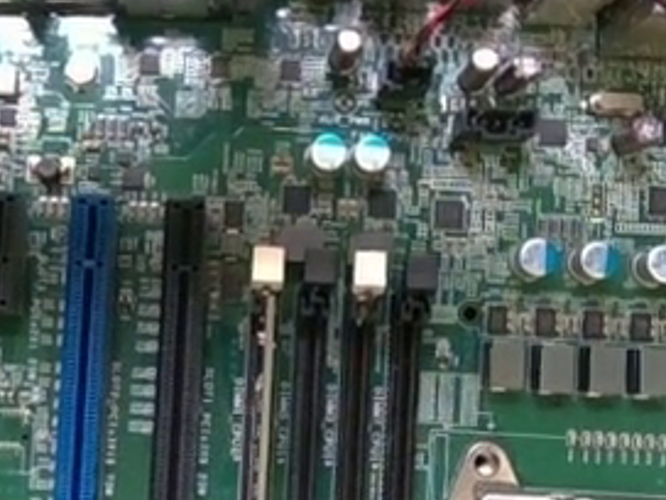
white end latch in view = 1
